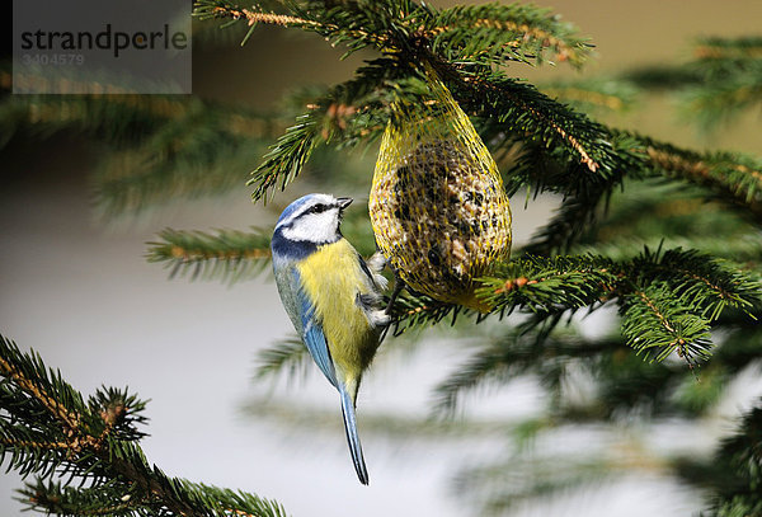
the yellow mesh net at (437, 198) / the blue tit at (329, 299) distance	85 mm.
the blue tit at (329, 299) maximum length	128 mm.
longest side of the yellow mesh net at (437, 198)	89 mm.
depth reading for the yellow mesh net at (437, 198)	426 mm.
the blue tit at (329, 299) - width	45 mm.
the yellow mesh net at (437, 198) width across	51 mm.
